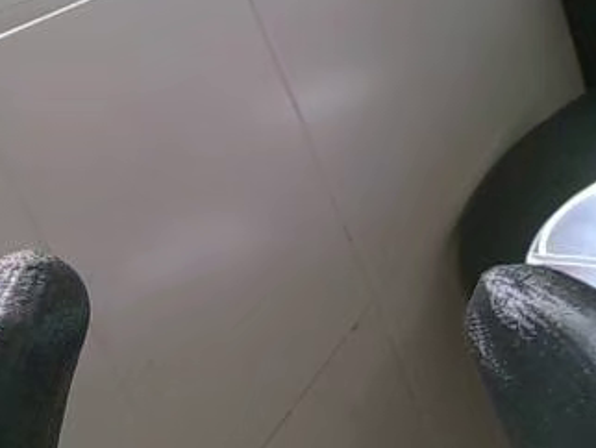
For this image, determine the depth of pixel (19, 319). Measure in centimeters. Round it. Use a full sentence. Relative to the camera, pixel (19, 319) sits at a depth of 8cm.
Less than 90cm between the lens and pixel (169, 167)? Yes.
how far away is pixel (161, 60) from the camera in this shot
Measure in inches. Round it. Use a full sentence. From the lens, pixel (161, 60) is about 14in away.
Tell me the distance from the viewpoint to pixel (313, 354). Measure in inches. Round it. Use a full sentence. The estimated depth of pixel (313, 354) from the camera is 17in.
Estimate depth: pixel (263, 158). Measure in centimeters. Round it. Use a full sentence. The distance between the lens and pixel (263, 158) is 42cm.
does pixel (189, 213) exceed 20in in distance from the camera No.
